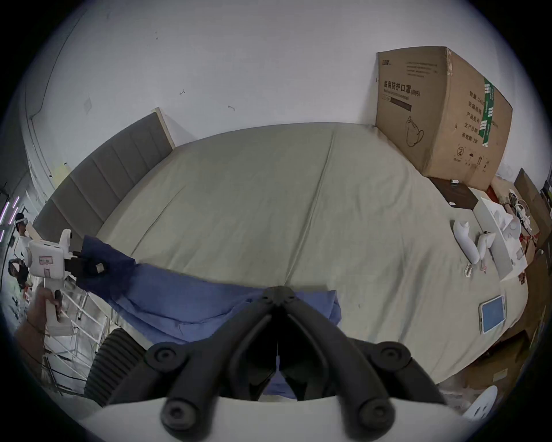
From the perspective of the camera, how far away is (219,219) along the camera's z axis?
399 mm

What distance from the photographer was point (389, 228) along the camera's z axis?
1.004 feet

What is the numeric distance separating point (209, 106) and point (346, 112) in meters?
0.879

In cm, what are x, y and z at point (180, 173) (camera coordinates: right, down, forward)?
(-43.6, -21.7, 64.8)

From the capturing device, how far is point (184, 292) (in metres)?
0.265

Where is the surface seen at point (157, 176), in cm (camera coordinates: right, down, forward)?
(-64.1, -24.5, 71.7)

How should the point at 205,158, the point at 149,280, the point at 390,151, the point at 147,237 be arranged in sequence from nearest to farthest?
1. the point at 149,280
2. the point at 147,237
3. the point at 390,151
4. the point at 205,158

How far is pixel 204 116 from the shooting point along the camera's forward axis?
906 millimetres

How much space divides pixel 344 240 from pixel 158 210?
58.6 cm

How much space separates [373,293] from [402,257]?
10.5cm

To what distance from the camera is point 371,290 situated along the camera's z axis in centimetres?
23.2

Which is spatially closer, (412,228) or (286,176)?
(412,228)

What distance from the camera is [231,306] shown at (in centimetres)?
24.0

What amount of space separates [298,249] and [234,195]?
25.4 cm

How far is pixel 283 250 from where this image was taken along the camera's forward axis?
31.2 centimetres

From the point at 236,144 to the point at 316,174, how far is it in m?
0.502

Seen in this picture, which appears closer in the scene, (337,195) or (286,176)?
(337,195)

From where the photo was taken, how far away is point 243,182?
49.2cm

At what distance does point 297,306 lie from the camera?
7.9 cm

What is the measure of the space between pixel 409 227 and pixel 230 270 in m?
0.407

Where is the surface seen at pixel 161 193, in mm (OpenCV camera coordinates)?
(-473, -114, 563)

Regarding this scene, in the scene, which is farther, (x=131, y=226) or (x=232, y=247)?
(x=131, y=226)

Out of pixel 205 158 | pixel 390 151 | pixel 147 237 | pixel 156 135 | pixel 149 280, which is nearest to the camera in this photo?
pixel 149 280
